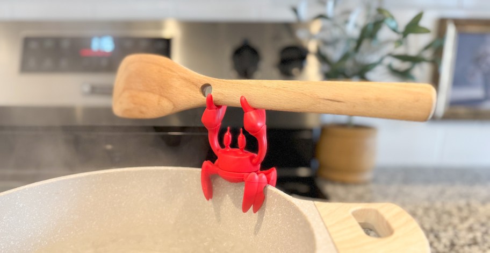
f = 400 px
If you measured the digital display with a tape, what would you get along its longest side in mm? Answer in JSON.

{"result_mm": 257}

